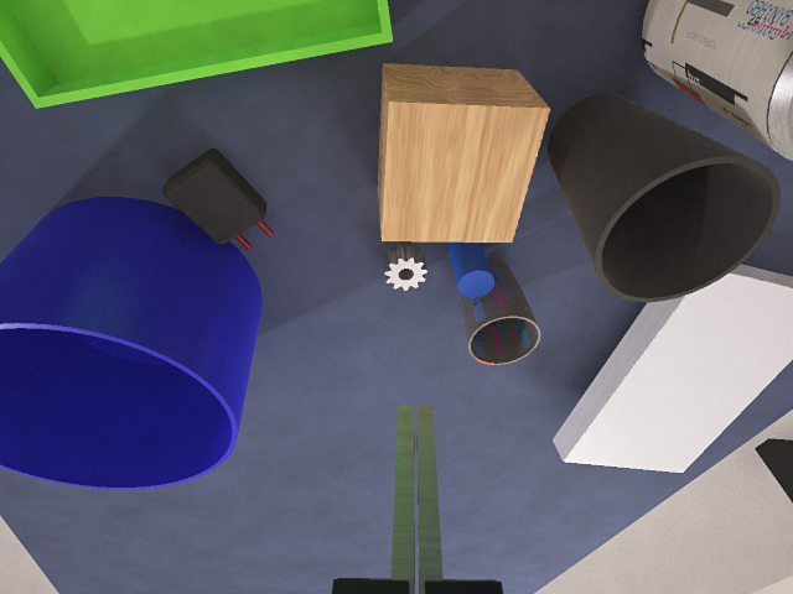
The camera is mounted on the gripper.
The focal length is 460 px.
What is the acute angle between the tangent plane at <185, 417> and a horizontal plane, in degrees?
~89°
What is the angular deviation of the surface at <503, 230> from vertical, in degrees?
~90°
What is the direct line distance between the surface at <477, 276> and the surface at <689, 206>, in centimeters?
~12 cm
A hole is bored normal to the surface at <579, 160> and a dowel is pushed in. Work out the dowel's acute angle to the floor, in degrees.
~6°
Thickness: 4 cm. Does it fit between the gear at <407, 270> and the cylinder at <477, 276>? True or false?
false
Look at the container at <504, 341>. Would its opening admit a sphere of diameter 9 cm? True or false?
false
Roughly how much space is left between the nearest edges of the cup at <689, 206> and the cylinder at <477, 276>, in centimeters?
~6 cm
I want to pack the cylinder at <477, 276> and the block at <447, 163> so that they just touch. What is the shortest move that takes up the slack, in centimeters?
~3 cm
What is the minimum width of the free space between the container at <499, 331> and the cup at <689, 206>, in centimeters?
~6 cm
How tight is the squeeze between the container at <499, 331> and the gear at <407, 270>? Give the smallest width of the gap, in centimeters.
~3 cm
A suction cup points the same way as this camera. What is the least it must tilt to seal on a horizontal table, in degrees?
~43°
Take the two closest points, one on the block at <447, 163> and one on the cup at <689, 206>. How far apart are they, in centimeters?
~2 cm
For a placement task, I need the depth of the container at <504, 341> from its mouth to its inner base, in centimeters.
~6 cm
